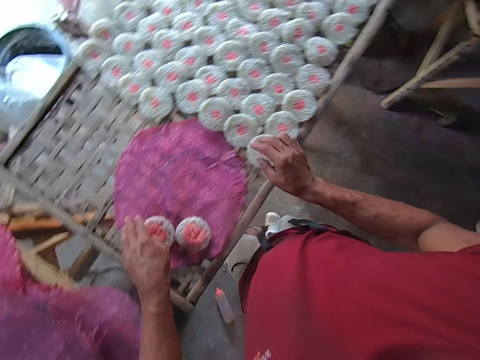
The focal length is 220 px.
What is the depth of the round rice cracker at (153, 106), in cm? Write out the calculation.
Edge pixels: (138, 103), (174, 103)
True size ≈ 8.9 cm
Size in the image = 174 − 138 = 36 px
Depth = focal length × true size / size in the image = 220 × 8.9 / 36 = 54.4 cm
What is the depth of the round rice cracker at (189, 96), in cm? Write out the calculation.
Edge pixels: (193, 79), (193, 114)
True size ≈ 8.7 cm
Size in the image = 114 − 79 = 35 px
Depth = focal length × true size / size in the image = 220 × 8.7 / 35 = 54.7 cm
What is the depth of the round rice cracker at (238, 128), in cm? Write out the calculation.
Edge pixels: (222, 130), (258, 130)
True size ≈ 8.5 cm
Size in the image = 258 − 222 = 36 px
Depth = focal length × true size / size in the image = 220 × 8.5 / 36 = 51.9 cm
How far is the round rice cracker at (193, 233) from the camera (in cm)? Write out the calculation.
Edge pixels: (174, 234), (211, 234)
True size ≈ 8.6 cm
Size in the image = 211 − 174 = 37 px
Depth = focal length × true size / size in the image = 220 × 8.6 / 37 = 51.1 cm
